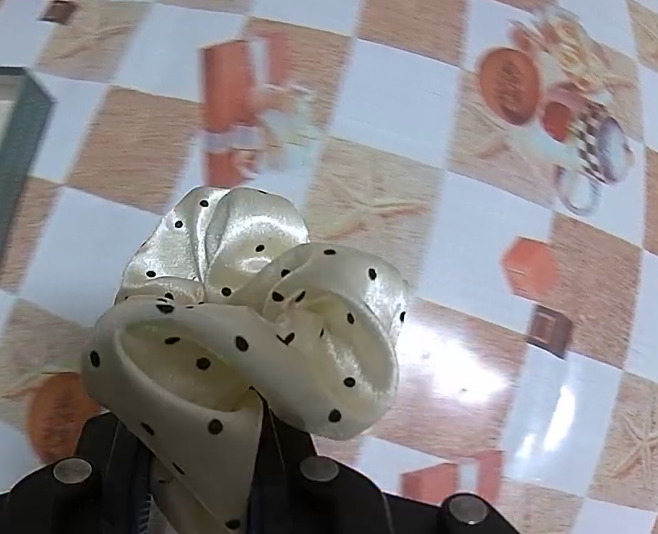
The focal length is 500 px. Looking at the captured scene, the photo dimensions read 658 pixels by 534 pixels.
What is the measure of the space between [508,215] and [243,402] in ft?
0.648

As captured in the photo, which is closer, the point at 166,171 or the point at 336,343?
the point at 336,343

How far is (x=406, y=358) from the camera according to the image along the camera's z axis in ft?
0.755

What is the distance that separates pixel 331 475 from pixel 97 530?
4.0 centimetres

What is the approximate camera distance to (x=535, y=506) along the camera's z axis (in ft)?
0.710

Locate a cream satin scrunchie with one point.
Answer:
(253, 315)

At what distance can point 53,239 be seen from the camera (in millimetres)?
235

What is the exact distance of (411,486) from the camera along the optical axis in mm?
217

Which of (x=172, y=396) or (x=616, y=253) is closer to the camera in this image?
(x=172, y=396)

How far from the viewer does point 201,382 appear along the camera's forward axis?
0.301 ft

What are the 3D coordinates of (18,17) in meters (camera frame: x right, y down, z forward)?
(-0.208, -0.180, 0.266)

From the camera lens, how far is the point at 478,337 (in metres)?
0.234

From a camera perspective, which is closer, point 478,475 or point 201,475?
point 201,475

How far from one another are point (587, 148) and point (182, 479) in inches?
10.73

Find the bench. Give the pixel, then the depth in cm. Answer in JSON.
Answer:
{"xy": [366, 65], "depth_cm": 26.4}

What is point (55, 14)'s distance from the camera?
26.7cm

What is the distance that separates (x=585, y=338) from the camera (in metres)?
0.235

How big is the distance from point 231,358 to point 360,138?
7.34 inches

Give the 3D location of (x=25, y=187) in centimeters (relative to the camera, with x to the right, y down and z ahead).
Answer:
(-16.9, -4.6, 24.0)
